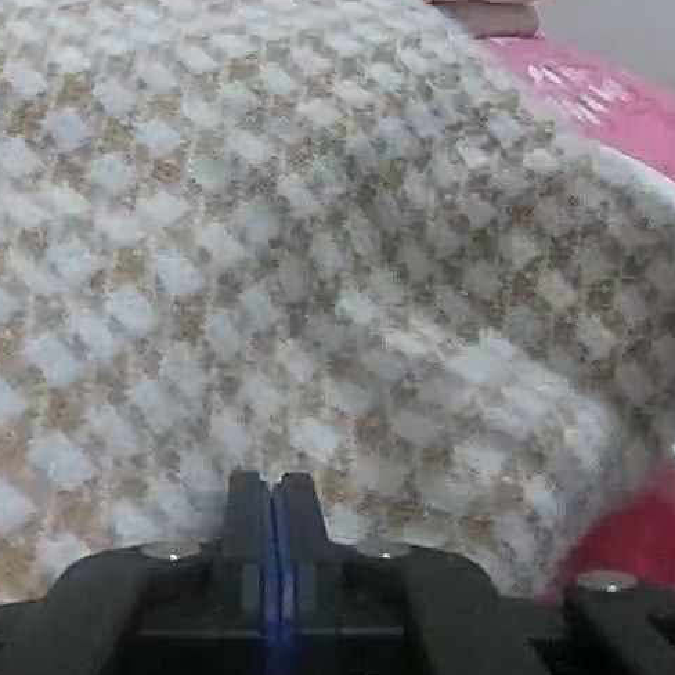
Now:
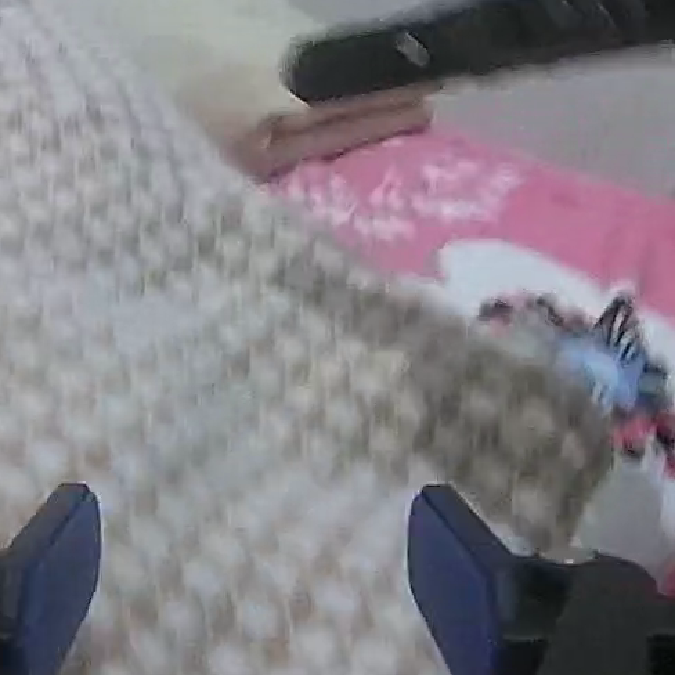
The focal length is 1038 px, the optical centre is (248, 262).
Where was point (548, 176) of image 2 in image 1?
[656, 97]
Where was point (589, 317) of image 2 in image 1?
out of view
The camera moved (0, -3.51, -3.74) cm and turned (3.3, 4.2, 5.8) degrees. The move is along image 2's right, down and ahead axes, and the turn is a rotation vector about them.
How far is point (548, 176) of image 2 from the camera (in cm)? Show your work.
In image 1: (656, 97)
Lens distortion: too large to triangulate
Estimated depth ≈ 65.2 cm
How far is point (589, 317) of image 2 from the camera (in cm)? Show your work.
In image 1: out of view, so can't triangulate
Estimated depth ≈ 46.3 cm
